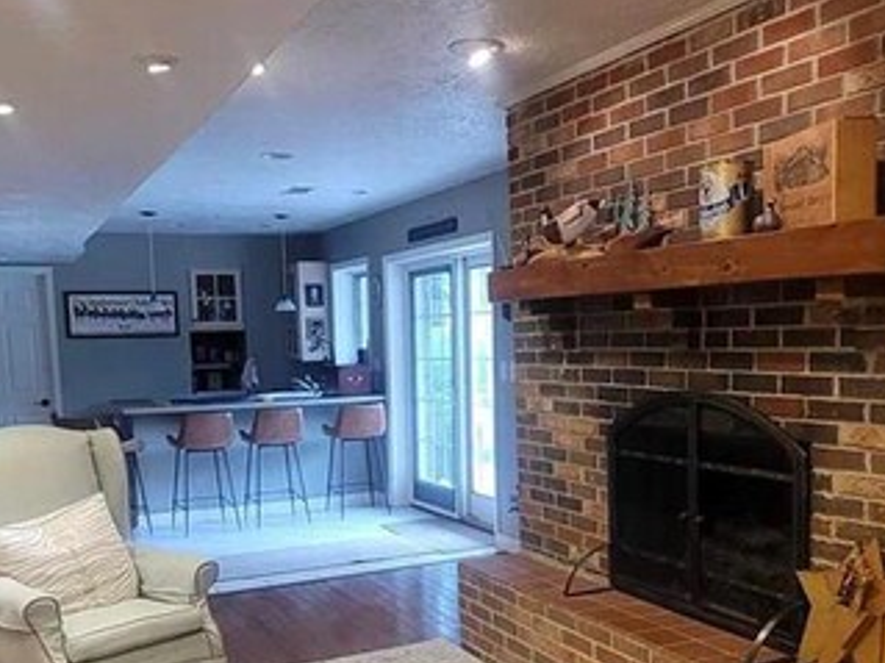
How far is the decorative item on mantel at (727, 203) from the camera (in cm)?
277.5
